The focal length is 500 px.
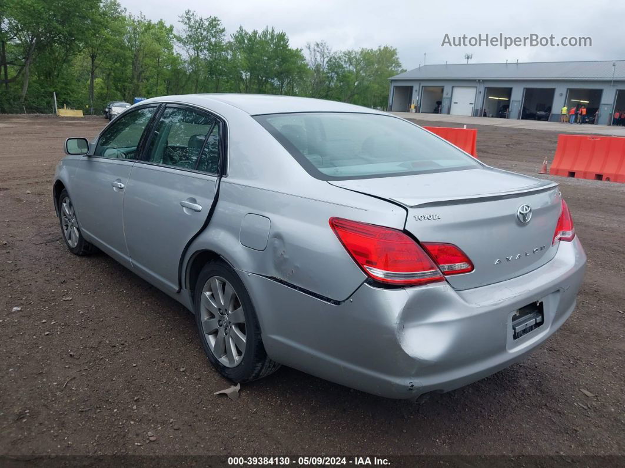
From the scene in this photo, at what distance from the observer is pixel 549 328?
269 centimetres

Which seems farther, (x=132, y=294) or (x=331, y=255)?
(x=132, y=294)

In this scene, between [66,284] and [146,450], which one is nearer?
[146,450]

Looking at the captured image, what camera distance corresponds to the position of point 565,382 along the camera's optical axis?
3.12 meters

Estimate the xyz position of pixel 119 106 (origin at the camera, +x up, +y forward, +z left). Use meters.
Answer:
(9.20, 36.09, 13.92)

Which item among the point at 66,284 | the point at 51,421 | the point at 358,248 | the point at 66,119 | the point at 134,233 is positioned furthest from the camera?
the point at 66,119

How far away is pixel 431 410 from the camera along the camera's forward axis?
2824 millimetres

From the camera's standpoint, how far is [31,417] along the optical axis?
2.64 metres

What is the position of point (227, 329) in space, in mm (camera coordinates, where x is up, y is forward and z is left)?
(-569, 2971, 504)

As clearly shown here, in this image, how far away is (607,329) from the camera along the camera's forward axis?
3.86m

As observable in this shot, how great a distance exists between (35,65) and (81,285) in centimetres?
5628

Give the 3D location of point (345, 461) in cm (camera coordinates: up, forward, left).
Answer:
(-109, 240, -16)

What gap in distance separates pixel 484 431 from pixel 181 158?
2.52m

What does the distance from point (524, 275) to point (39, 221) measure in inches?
247

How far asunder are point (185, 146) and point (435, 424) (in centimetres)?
236

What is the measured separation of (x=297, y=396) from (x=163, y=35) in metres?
69.1

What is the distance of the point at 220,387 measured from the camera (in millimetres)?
2979

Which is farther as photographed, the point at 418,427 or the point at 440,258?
the point at 418,427

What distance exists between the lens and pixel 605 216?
25.5 ft

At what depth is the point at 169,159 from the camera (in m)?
3.56

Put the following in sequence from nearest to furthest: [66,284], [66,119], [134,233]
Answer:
[134,233], [66,284], [66,119]

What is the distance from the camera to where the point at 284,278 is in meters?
2.45

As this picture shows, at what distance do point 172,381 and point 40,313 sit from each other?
5.05ft
